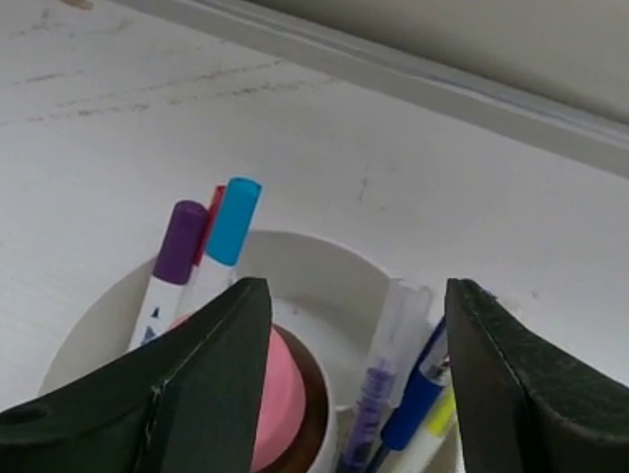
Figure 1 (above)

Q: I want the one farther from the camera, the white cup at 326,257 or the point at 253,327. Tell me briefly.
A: The white cup at 326,257 sits farther back.
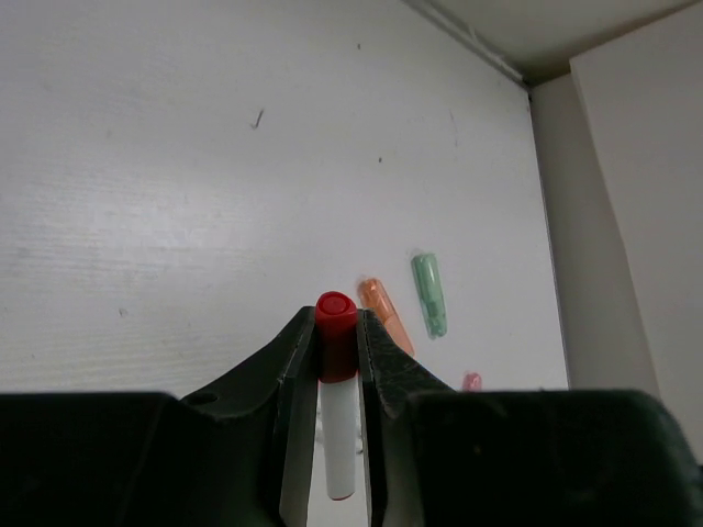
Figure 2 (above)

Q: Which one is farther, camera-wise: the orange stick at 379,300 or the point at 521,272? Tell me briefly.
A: I'd go with the point at 521,272.
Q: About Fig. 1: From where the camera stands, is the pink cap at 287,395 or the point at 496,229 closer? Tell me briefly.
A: Should be the pink cap at 287,395.
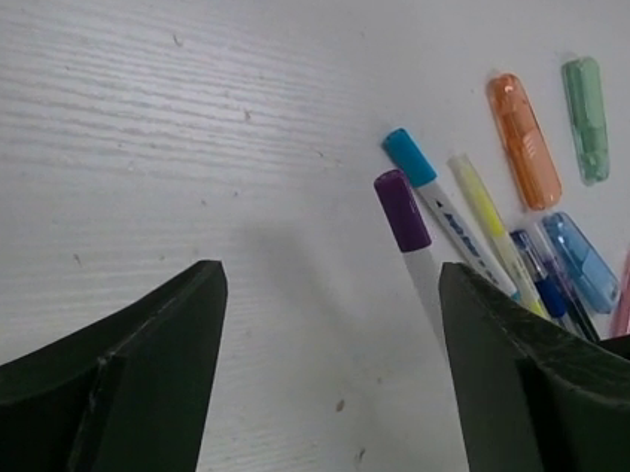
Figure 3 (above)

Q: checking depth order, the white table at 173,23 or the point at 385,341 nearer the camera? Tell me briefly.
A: the white table at 173,23
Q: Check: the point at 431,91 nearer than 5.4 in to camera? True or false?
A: False.
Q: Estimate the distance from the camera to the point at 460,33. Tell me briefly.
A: About 12.7 in.
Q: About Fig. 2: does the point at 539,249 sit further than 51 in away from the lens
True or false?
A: False.
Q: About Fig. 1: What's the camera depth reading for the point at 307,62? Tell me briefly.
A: 16.5 in.
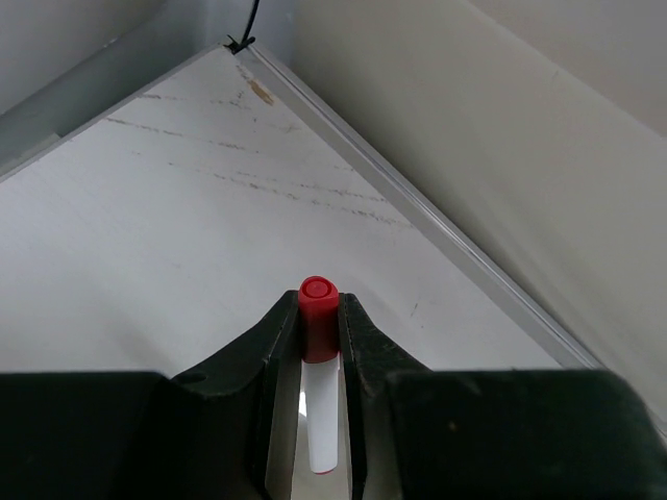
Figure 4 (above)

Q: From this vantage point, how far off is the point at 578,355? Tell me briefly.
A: Roughly 16.8 in from the viewpoint.
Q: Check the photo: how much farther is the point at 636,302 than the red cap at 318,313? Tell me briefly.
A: 8.6 in more distance.
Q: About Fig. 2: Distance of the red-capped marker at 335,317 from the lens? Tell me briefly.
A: About 5.0 in.
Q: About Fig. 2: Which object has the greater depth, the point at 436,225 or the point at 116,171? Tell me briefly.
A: That's the point at 436,225.
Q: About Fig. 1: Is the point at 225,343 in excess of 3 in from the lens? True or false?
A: True.
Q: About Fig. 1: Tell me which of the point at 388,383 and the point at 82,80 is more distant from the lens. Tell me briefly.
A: The point at 82,80 is the farther one.
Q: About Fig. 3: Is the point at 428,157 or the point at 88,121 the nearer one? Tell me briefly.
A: The point at 88,121 is closer to the camera.
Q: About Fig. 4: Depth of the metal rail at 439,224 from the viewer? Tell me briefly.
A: It's roughly 16.2 in from the lens.
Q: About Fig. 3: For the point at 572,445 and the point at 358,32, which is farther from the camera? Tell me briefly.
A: I think the point at 358,32.
